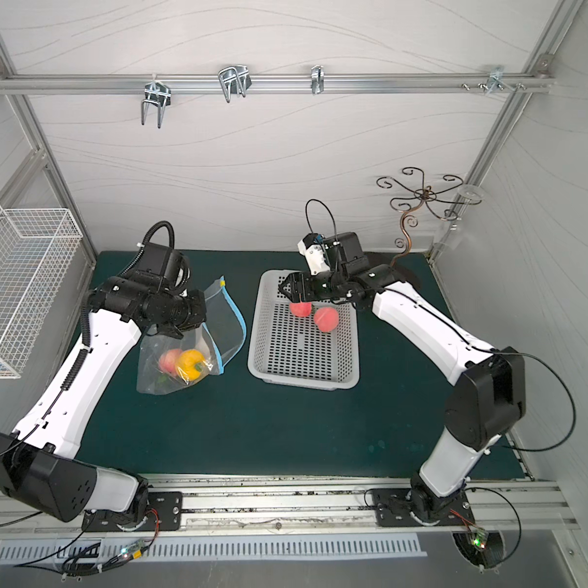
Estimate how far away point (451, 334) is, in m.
0.521
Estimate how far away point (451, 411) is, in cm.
50.6
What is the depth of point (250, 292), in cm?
99.9
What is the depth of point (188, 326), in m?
0.663
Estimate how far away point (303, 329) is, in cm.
104.0
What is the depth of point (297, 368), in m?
0.961
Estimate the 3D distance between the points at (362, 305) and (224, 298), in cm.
32.6
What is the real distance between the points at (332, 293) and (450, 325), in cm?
23.8
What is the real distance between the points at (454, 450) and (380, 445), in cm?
30.2
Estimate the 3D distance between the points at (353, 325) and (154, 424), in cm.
57.0
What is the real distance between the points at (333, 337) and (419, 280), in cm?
37.2
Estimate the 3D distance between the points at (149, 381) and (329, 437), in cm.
46.7
